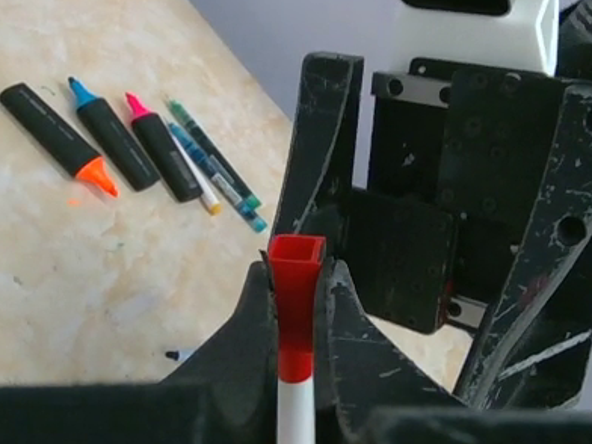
Can you estimate how far point x=494, y=111 is from point x=265, y=142?
[a] 694 mm
[b] 429 mm
-> b
Relative to point x=471, y=153, how far back does point x=79, y=186 sit?
[a] 123 mm
[b] 221 mm
-> b
Checking: how far is point x=453, y=94 from my camera right now?
[a] 216 mm
[b] 598 mm
[c] 993 mm
[d] 360 mm
-> a
How far is point x=265, y=142 from me, looking through this camera?
[a] 339 mm
[b] 1157 mm
[c] 626 mm
[d] 2139 mm
-> c
